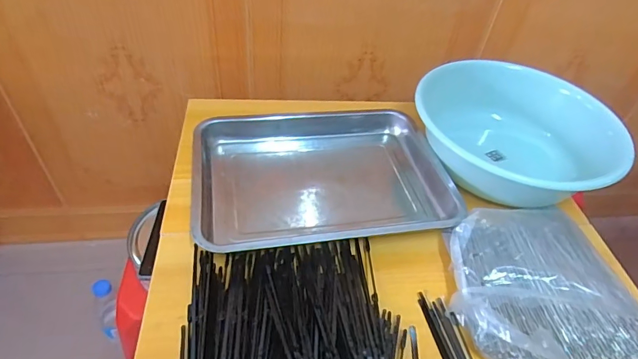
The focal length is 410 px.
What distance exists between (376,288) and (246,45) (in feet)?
1.672

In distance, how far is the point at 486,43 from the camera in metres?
0.805

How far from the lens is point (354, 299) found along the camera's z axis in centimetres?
44.6

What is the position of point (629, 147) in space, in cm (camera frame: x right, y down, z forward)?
(43.4, -4.5, 56.9)

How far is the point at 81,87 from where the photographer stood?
2.622 feet

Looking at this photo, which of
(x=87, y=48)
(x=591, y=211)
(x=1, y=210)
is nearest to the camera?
(x=87, y=48)

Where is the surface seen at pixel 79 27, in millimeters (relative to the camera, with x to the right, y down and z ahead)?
(-419, -266, 712)

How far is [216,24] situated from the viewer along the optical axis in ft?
2.356

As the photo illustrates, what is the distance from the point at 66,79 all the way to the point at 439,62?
732 mm

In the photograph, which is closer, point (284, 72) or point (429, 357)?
point (429, 357)

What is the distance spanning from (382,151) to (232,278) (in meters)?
0.320

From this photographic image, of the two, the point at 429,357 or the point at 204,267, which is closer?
the point at 429,357

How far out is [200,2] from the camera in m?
0.689

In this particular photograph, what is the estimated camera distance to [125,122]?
2.754ft

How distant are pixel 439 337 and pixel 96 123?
31.01 inches

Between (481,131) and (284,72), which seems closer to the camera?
(481,131)

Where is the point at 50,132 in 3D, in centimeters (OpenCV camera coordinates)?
(-57.0, -9.9, 86.6)

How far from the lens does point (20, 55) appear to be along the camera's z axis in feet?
2.432

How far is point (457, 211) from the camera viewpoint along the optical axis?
0.537 meters

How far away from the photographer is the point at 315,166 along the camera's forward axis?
628 mm

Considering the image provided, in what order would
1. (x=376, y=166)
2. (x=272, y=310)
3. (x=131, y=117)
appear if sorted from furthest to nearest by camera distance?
(x=131, y=117) → (x=376, y=166) → (x=272, y=310)

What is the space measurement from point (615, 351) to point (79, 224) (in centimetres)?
112.2

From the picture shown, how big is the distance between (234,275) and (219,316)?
0.184 ft
